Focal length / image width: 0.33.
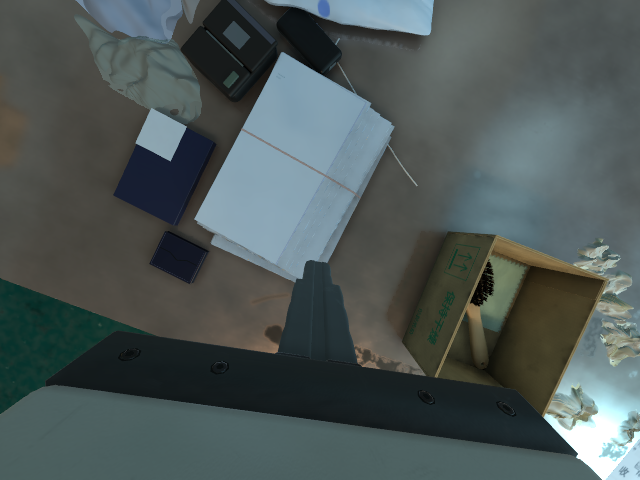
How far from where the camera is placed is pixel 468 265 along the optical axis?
322 millimetres

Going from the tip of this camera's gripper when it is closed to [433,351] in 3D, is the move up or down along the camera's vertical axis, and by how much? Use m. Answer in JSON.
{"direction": "down", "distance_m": 0.126}

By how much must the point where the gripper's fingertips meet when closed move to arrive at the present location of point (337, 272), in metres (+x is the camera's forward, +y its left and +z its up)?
(0.197, -0.034, -0.026)

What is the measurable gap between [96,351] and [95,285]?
0.47 metres

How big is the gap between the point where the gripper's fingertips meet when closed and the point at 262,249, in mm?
184

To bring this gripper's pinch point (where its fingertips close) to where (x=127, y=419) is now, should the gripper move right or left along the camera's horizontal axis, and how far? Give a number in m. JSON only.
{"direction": "left", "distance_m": 0.035}

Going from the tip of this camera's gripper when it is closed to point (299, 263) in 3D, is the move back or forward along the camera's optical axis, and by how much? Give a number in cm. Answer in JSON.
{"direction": "forward", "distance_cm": 17.2}

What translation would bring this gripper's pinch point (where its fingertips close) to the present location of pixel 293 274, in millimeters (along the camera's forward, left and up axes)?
(173, 40, -26)

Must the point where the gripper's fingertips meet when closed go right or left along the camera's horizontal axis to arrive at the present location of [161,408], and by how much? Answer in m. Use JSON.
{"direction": "left", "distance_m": 0.030}

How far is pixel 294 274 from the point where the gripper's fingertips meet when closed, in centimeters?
17.9

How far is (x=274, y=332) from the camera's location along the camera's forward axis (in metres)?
0.41

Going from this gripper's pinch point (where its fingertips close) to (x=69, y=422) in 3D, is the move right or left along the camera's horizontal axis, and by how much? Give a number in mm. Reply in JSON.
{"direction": "left", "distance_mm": 44}

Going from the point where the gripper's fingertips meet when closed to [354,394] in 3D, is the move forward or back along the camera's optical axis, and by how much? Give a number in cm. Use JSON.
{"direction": "back", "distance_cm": 14.3}

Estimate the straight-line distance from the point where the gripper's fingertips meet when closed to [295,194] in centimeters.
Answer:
18.9

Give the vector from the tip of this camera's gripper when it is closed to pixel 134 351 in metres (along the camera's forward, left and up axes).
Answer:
(-0.143, 0.047, 0.000)

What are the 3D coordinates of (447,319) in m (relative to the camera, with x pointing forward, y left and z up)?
(0.323, -0.176, -0.110)

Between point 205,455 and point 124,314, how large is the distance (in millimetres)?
484

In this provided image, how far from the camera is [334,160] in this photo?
14.14 inches

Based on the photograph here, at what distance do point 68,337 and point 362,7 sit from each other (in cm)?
182.8

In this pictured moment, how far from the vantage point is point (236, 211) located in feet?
1.19
